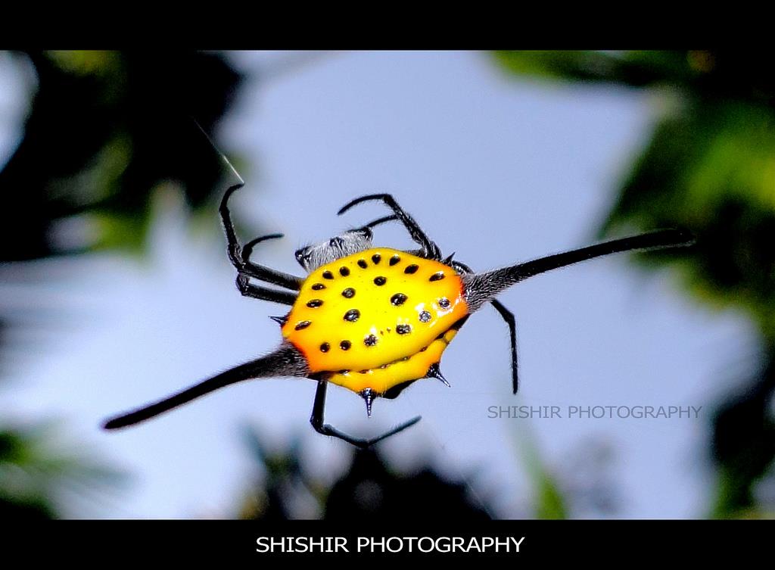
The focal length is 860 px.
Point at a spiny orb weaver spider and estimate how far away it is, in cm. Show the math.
Pixel: (374, 313)
Edges: (108, 424), (689, 238)
Span in the image = sqrt((689 - 108)**2 + (424 - 238)**2) = 610 px
Physical span ~ 2.8 cm
Distance from the camera = focal length * physical span / span in the image = 860 * 2.8 / 610 = 3.9 cm
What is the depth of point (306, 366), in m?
0.04
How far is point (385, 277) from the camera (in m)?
0.04
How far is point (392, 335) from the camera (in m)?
0.04
